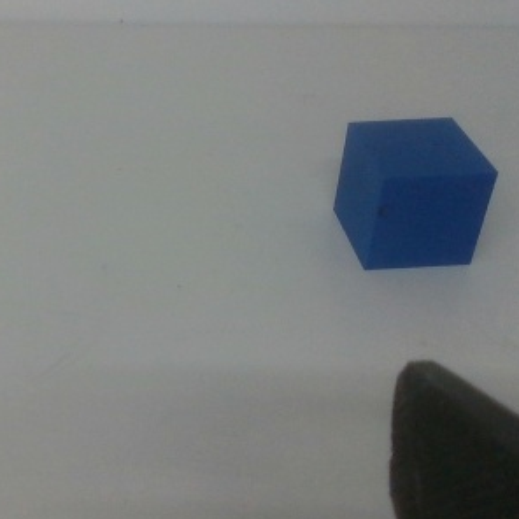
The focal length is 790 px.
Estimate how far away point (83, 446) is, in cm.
28.6
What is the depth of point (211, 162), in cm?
44.9
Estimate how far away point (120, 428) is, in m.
0.292
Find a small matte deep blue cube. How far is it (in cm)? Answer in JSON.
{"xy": [418, 176], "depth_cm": 33.7}
